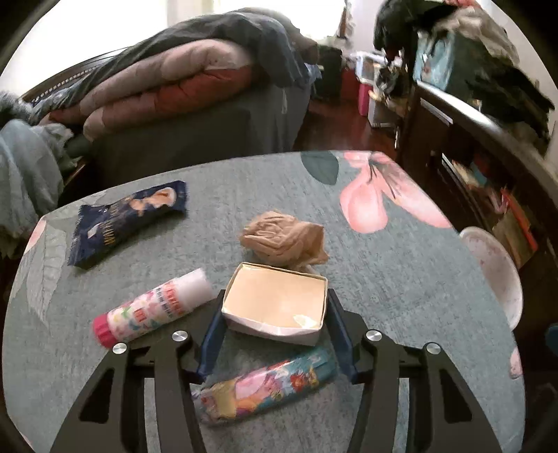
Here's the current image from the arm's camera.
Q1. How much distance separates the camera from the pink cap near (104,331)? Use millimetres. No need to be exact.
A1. Looks like 89 millimetres.

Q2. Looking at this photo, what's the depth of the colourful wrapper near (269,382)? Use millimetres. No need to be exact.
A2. It's about 90 millimetres away.

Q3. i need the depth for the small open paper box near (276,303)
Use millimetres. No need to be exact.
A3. 104 millimetres.

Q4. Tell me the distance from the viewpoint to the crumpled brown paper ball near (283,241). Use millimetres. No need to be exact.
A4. Roughly 119 millimetres from the viewpoint.

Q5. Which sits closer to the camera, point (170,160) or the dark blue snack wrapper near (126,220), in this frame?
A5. The dark blue snack wrapper near (126,220).

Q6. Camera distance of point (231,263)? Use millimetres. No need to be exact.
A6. It's 148 millimetres away.

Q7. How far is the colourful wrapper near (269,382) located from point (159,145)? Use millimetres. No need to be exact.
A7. About 529 millimetres, straight-line.

